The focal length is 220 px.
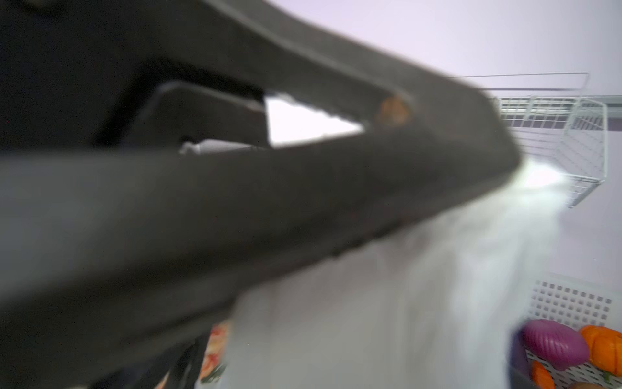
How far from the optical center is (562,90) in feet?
1.178

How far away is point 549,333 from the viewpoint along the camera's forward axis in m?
0.349

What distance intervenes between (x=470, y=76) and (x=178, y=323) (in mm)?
536

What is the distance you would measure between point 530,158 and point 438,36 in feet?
0.910

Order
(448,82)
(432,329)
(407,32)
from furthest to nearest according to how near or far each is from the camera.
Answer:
1. (407,32)
2. (432,329)
3. (448,82)

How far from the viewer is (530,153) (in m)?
0.408

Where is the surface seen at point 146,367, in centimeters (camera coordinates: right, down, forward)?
(-4.7, 4.8, 6.1)

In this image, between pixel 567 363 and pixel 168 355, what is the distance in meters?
0.546

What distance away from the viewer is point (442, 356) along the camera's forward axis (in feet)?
0.185

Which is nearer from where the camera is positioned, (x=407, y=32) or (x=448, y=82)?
(x=448, y=82)

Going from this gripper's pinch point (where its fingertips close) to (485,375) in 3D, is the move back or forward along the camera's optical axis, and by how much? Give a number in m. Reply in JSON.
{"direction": "back", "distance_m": 0.035}

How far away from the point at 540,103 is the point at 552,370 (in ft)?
1.333

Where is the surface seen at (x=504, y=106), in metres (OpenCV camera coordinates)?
(0.343, -0.136, 0.394)

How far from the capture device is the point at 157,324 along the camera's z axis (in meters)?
0.035

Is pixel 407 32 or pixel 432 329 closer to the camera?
pixel 432 329

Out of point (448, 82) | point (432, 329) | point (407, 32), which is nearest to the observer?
point (448, 82)

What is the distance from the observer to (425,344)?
0.186 ft

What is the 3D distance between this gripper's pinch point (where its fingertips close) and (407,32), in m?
0.531

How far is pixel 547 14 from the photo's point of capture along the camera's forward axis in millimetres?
338

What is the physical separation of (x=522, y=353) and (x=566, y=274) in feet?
0.699

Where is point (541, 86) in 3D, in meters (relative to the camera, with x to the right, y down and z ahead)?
(0.387, -0.160, 0.371)

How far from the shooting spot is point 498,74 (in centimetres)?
38.9

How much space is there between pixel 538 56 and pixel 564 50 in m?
0.030

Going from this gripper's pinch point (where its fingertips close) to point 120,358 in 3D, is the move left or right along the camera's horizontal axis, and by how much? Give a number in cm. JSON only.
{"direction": "left", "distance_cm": 3.2}

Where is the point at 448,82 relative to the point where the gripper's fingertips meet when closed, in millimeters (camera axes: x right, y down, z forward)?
(22, -66, -60)

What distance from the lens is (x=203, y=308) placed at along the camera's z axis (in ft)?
0.122
